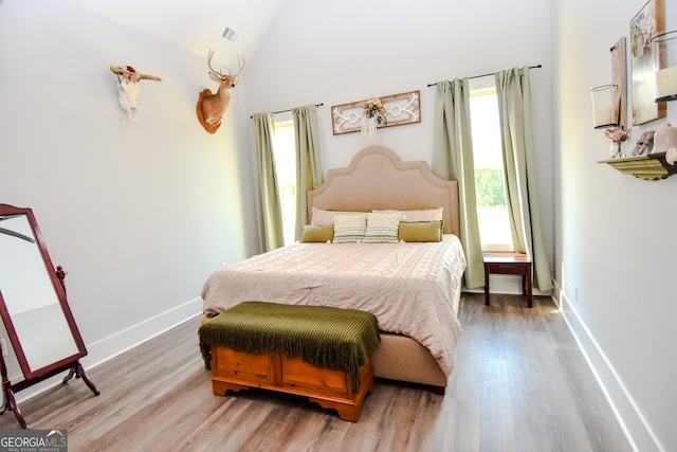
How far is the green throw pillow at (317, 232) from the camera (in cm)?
405.5
